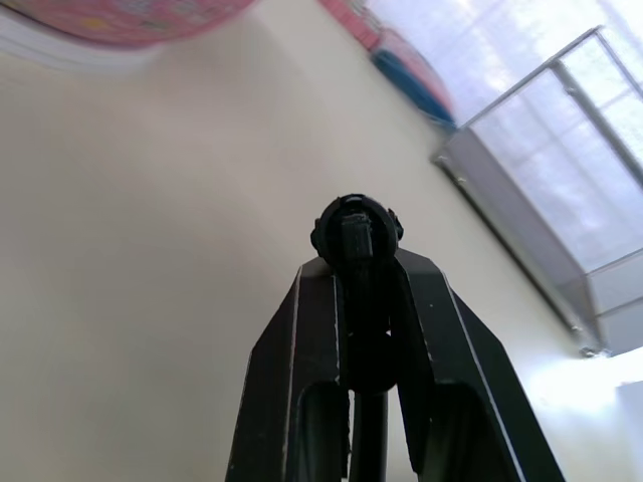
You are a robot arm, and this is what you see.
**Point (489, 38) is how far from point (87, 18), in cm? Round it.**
About 68cm.

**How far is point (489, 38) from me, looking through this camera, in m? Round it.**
Depth: 0.66m.

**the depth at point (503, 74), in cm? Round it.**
Roughly 66cm from the viewpoint.

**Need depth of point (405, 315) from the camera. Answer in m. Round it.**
0.07m.

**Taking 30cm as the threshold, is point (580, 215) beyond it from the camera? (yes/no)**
yes

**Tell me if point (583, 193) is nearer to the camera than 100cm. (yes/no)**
yes

